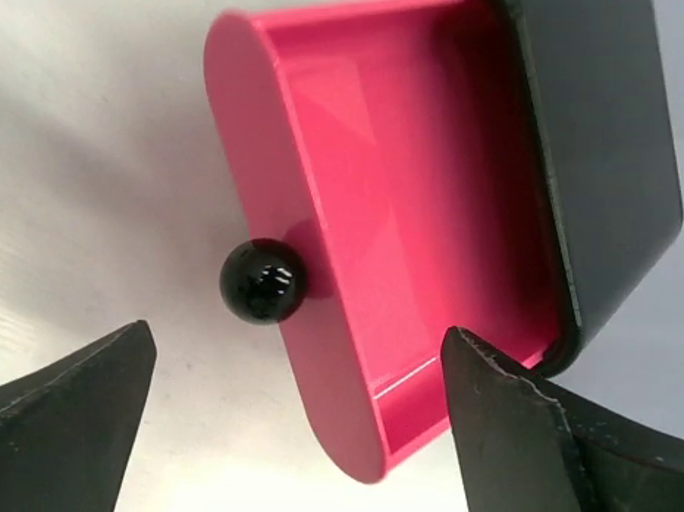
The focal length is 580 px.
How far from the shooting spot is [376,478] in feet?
0.717

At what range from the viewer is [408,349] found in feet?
0.890

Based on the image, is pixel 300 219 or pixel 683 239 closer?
pixel 300 219

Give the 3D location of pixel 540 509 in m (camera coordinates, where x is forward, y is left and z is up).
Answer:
(0.087, -0.030, -0.039)

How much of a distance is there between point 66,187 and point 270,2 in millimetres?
190

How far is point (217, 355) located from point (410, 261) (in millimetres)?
136

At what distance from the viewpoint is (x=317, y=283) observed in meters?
0.200

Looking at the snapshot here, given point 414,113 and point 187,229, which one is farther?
point 187,229

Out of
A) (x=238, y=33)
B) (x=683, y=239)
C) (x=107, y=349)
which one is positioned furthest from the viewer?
(x=683, y=239)

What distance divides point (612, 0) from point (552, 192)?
0.140 m

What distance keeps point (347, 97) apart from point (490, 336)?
5.34 inches

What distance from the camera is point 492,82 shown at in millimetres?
270

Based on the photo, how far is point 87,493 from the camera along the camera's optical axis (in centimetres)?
10.7

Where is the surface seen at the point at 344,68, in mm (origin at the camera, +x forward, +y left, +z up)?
(245, -1, 79)

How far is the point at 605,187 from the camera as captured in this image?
0.287 metres

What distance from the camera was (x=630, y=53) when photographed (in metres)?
0.326

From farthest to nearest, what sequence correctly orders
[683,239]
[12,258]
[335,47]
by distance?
[683,239] → [12,258] → [335,47]

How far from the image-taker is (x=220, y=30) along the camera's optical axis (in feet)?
0.629

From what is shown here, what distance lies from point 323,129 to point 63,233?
13.9 centimetres

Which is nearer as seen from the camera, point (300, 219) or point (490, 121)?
point (300, 219)

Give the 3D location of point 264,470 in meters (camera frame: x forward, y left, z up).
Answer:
(0.358, 0.049, -0.136)

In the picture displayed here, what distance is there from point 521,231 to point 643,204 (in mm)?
97

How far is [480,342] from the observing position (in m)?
0.131
